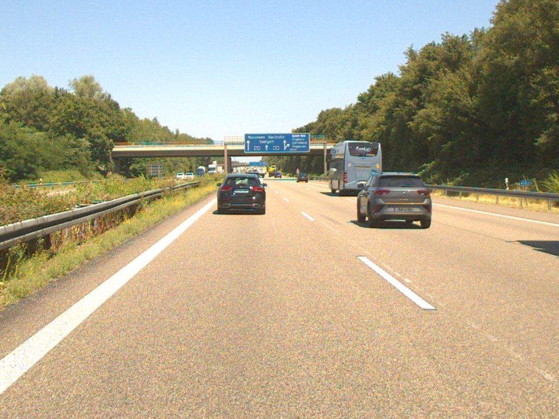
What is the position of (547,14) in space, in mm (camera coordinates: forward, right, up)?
(53512, 17124, 11855)

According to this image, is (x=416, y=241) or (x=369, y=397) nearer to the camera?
(x=369, y=397)

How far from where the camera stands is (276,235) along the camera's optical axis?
20685 millimetres

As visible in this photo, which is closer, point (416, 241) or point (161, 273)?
point (161, 273)

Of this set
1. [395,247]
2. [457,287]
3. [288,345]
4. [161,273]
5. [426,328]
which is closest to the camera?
[288,345]

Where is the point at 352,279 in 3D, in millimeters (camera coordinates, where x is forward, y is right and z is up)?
(12400, 1070, -973)

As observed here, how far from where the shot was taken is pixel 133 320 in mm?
8743

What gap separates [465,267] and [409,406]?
8842 millimetres

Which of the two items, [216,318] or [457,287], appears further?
[457,287]

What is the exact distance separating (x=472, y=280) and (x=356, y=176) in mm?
42009

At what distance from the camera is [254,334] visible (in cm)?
798

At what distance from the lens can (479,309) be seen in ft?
31.9

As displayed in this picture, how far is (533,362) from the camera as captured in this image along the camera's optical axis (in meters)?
7.07

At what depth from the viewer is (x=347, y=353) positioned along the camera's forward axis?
23.7 feet

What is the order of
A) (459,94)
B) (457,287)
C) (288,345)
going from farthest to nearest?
1. (459,94)
2. (457,287)
3. (288,345)

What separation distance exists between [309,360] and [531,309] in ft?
12.8

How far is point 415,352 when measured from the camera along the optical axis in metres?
7.39

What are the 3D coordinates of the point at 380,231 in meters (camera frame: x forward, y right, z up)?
(22.66, 2.71, -0.55)

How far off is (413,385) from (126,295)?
518 cm

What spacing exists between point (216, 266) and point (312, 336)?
6.00 meters

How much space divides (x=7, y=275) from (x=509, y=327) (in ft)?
22.4

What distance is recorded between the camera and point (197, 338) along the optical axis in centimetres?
779

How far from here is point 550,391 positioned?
6108 mm
